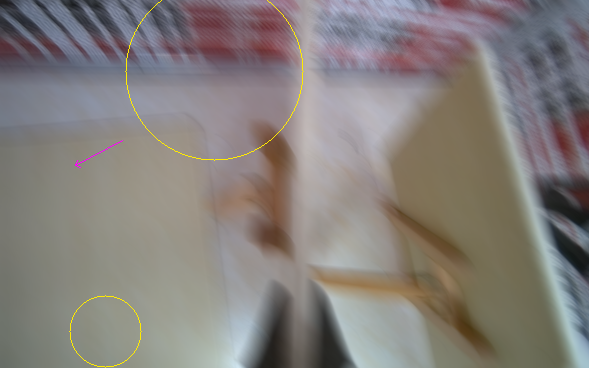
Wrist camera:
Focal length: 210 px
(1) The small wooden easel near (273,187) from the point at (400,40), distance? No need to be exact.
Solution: The distance separating the small wooden easel near (273,187) and the point at (400,40) is roughly 53 cm.
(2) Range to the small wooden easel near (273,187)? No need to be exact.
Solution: The distance from the camera to the small wooden easel near (273,187) comes out to 18 cm.
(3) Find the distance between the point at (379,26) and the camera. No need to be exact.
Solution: Seen from the camera, the point at (379,26) lies at a depth of 46 cm.
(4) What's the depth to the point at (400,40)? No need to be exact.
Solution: The camera is separated from the point at (400,40) by 50 cm.
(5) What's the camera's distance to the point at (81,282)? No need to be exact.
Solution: The distance from the camera to the point at (81,282) comes out to 31 cm.
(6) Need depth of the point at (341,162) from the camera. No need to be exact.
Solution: The z-distance from the camera to the point at (341,162) is 45 cm.
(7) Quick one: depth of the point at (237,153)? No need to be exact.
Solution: From the viewpoint of this photo, the point at (237,153) is 40 cm away.
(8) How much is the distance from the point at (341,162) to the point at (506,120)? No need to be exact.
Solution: The real-world distance between the point at (341,162) and the point at (506,120) is approximately 33 cm.
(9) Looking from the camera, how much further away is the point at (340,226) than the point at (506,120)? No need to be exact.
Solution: Seen from the camera, the point at (340,226) lies further off than the point at (506,120) by about 30 cm.
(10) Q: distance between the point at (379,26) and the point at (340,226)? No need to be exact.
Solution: Measured in 3D, the distance from the point at (379,26) to the point at (340,226) is 42 cm.
